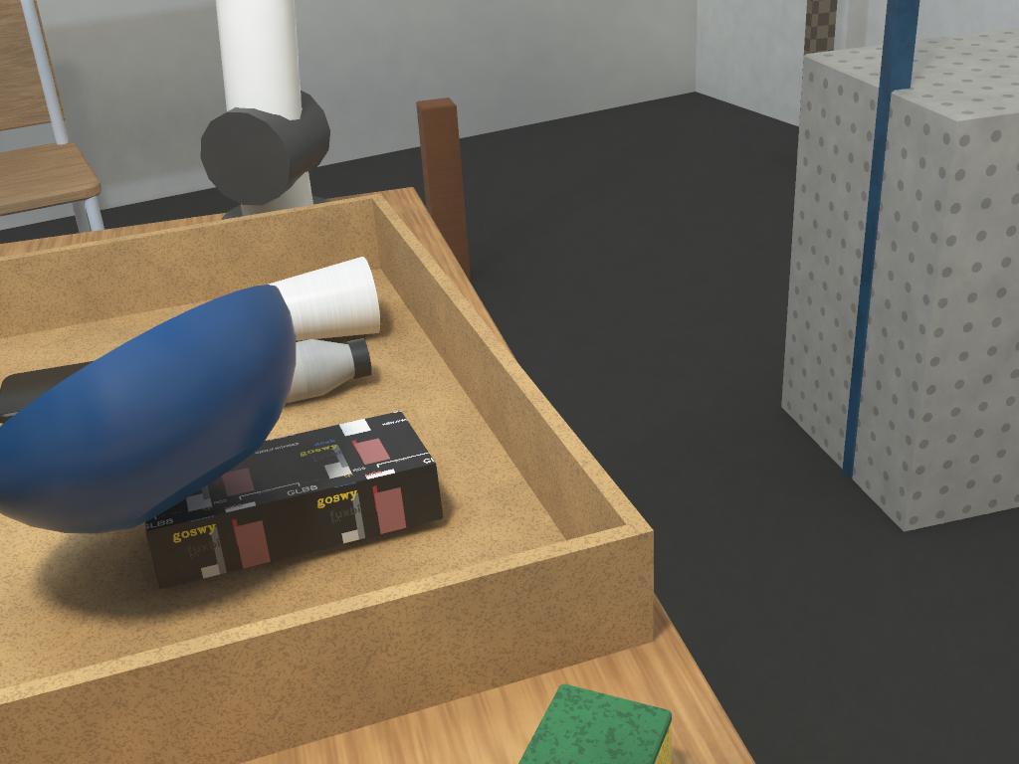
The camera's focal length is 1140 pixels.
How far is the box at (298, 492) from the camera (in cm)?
67.2
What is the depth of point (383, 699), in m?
0.581
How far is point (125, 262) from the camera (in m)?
1.032
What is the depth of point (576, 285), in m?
2.982
